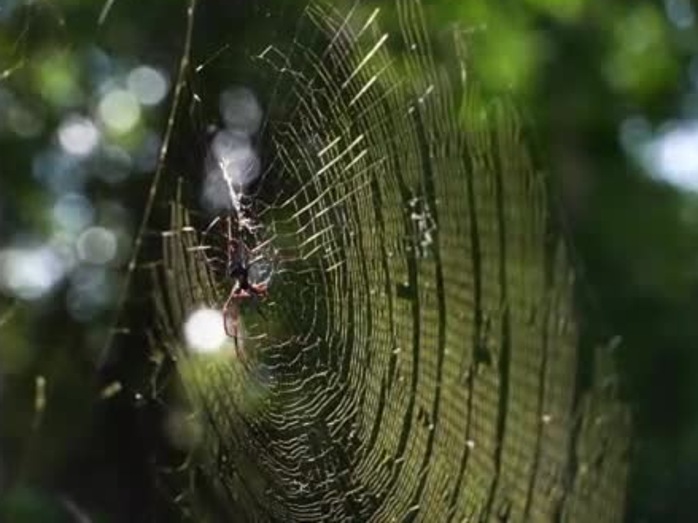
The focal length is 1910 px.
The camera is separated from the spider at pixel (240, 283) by 35 inches.
